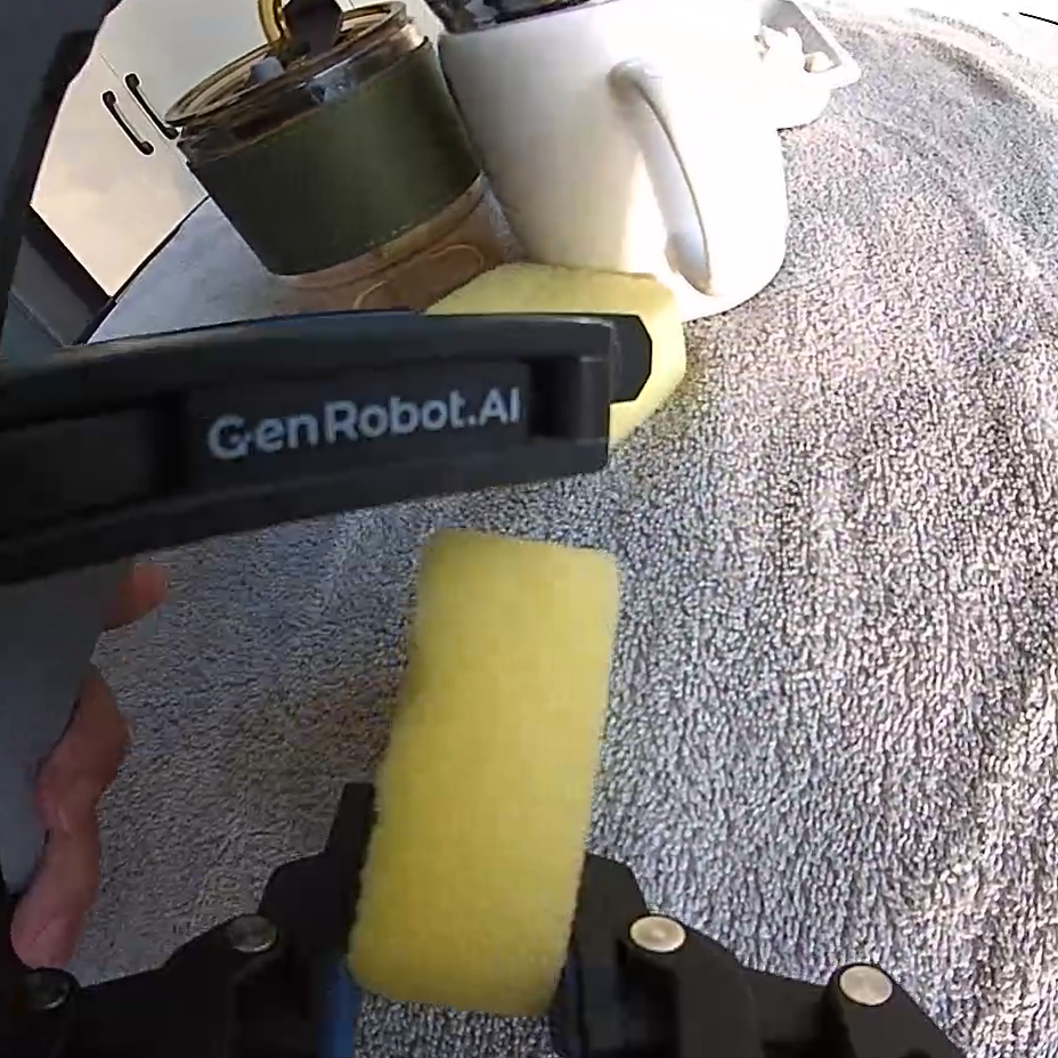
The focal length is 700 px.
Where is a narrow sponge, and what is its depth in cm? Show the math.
Pixel: (487, 779)
Edges: (386, 757), (593, 789)
Apparent size = sqrt((593 - 386)**2 + (789 - 757)**2) = 209 px
Real size ~ 2.5 cm
Distance from the camera = focal length * real size / apparent size = 700 * 2.5 / 209 = 8.4 cm
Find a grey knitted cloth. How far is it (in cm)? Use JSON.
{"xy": [981, 537], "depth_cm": 11.0}
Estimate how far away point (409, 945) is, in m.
0.074
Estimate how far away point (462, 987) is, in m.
0.073
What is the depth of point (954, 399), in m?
0.126
